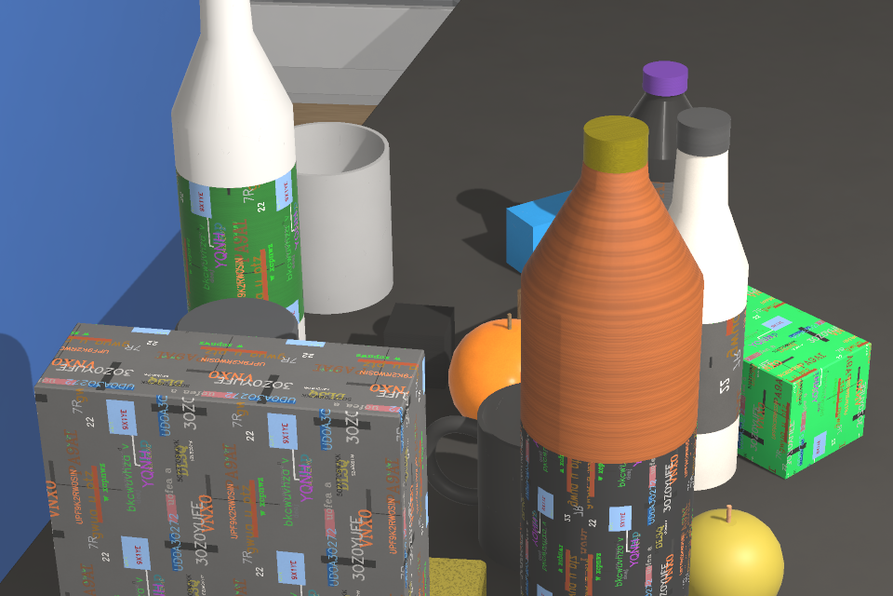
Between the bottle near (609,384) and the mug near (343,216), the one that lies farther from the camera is the mug.
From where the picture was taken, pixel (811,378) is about 1.2 metres away.
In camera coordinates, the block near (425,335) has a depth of 1.3 metres.
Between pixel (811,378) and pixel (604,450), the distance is 0.3 metres.
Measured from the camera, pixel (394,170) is 1.7 metres away.
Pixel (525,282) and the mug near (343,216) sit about 0.4 metres from each other.
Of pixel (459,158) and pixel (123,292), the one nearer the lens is pixel (459,158).
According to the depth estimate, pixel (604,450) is 1.0 metres from the camera.
